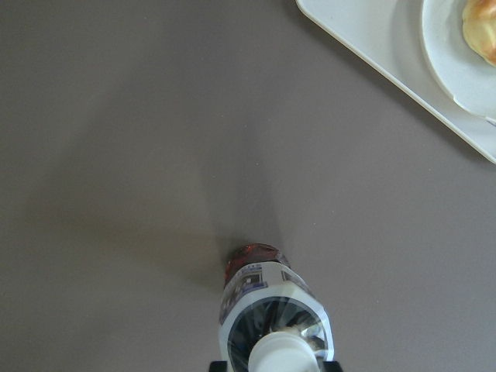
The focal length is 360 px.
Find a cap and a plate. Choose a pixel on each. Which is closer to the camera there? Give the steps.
Cap: at (281, 352), depth ≈ 17.3 cm
Plate: at (462, 73), depth ≈ 37.2 cm
Compare the depths: 17.3 < 37.2
Answer: cap
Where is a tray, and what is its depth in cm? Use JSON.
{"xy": [380, 30], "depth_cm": 37.2}
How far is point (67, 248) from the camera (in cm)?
35.2
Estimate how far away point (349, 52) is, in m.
0.371
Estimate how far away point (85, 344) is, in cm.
35.0
